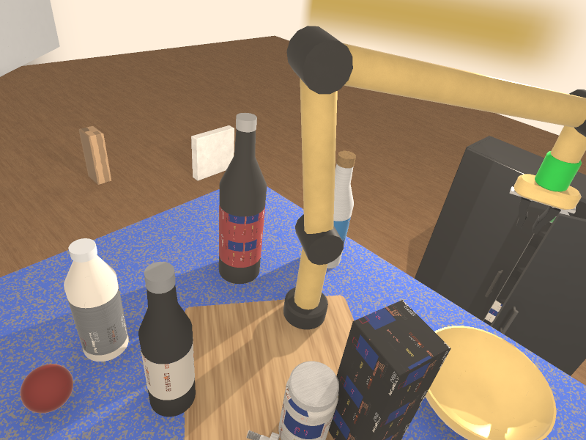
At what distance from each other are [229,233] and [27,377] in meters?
0.328

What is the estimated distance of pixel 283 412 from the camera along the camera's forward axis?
0.498 metres

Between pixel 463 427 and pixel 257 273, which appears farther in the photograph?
pixel 257 273

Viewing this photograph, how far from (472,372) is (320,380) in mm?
299

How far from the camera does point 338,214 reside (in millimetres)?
724

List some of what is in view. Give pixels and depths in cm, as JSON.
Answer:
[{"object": "ball", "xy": [46, 388], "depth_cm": 49.5}, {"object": "bolt", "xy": [261, 437], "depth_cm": 51.1}, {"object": "bottle", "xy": [242, 207], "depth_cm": 64.2}, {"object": "jar", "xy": [308, 402], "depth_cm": 45.1}]

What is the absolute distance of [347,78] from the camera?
43.3 cm

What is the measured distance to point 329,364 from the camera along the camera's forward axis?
0.626 metres

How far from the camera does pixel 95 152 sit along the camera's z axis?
7.963 feet

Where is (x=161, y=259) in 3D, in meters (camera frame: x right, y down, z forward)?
(-0.246, 0.073, 0.770)

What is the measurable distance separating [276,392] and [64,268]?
43.4 centimetres

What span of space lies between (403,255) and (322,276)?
5.886 ft

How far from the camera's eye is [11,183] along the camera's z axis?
8.056 feet

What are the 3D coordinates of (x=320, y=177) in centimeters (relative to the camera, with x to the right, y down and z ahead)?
(3.4, -5.2, 51.2)

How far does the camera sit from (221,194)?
0.649 metres

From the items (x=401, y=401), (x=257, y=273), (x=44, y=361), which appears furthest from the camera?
(x=257, y=273)

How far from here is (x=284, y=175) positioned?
2.893 metres

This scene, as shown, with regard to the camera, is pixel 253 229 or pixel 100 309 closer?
pixel 100 309
